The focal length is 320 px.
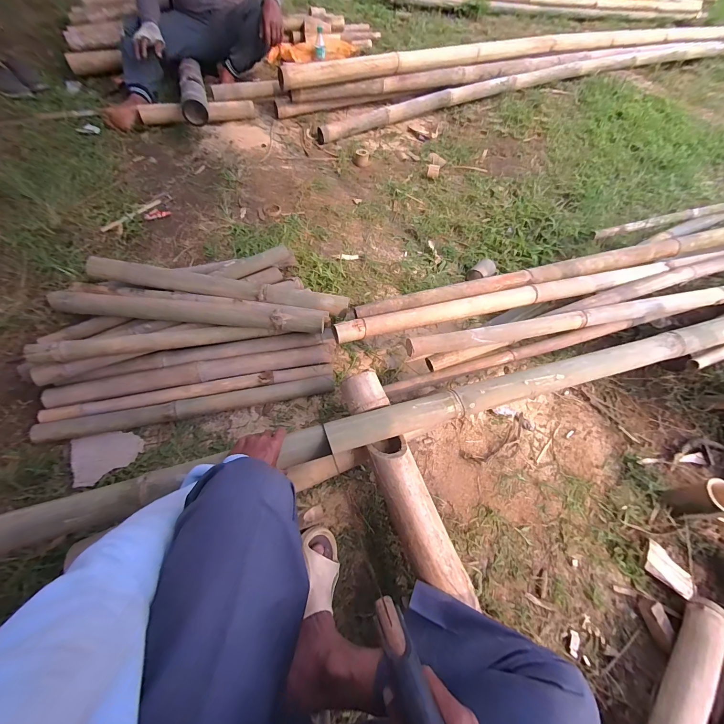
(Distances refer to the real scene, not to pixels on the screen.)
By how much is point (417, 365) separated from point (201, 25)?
5.538ft

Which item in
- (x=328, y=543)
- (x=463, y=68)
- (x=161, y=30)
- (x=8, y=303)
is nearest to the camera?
(x=328, y=543)

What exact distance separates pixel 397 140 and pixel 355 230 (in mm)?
724

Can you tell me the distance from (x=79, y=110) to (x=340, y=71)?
1.040m

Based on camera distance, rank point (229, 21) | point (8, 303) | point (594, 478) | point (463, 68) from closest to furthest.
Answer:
1. point (594, 478)
2. point (8, 303)
3. point (229, 21)
4. point (463, 68)

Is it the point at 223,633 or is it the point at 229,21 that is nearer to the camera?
the point at 223,633

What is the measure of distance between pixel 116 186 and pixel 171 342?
28.50 inches

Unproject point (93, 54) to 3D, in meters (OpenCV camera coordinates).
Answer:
(-1.142, -1.309, 1.346)

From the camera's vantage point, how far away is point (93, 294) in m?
0.820

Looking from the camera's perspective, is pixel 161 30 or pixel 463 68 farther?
pixel 463 68

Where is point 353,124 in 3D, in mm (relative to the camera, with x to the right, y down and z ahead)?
(-42, -1114, 1488)

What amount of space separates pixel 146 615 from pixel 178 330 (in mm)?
700

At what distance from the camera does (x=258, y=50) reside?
1442mm

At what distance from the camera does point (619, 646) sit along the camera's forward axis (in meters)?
0.661

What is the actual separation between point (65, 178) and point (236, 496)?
133.4 cm

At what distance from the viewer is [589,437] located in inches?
34.77

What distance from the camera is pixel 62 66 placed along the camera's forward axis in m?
1.400

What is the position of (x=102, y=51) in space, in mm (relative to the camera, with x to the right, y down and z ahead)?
(-1126, -1347, 1373)

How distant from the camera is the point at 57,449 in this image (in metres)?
0.747

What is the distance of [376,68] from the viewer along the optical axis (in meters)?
1.425

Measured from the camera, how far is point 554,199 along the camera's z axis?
1342 mm

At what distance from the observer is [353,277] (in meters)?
1.067

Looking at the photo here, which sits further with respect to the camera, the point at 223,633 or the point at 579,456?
the point at 579,456
